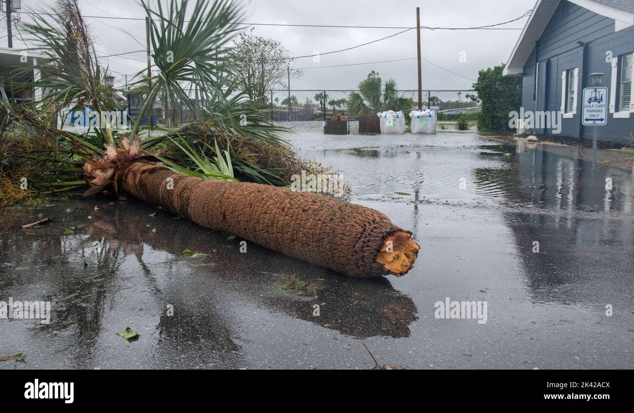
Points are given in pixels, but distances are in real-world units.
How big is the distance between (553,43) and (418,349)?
2388 cm

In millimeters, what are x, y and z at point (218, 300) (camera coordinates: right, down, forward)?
(-697, 664, 3881)

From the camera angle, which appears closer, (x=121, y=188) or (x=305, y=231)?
(x=305, y=231)

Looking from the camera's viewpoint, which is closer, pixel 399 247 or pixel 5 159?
pixel 399 247

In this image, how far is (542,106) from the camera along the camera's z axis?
80.9ft

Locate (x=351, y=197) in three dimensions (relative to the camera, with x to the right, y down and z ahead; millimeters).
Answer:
(516, -139, 8258)

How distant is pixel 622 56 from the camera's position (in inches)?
667

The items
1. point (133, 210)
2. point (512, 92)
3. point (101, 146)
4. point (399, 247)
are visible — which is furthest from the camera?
point (512, 92)

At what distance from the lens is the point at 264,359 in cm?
296

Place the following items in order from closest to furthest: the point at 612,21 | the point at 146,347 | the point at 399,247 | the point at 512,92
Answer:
the point at 146,347, the point at 399,247, the point at 612,21, the point at 512,92

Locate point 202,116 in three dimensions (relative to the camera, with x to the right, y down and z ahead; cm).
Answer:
(-163, -129, 785)

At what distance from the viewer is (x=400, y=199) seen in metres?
8.16

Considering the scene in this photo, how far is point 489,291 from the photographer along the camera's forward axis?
4.07 metres

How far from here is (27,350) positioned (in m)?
3.04

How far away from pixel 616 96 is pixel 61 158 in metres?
16.1

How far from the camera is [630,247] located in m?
5.31

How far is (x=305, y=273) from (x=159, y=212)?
3.24m

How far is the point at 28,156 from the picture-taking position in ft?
25.2

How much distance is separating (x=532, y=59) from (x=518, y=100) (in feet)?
12.9

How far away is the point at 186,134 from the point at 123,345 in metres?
5.36

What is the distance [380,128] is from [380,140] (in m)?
7.38

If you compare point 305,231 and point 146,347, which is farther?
point 305,231

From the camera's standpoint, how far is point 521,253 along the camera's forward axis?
516 cm
